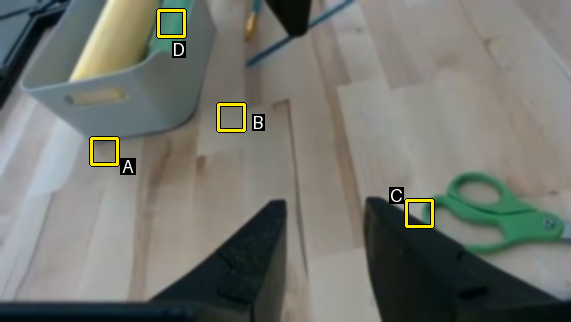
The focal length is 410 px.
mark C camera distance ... 27 cm
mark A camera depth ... 39 cm
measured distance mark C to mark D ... 30 cm
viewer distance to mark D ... 40 cm
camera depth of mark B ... 38 cm
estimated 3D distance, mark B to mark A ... 13 cm
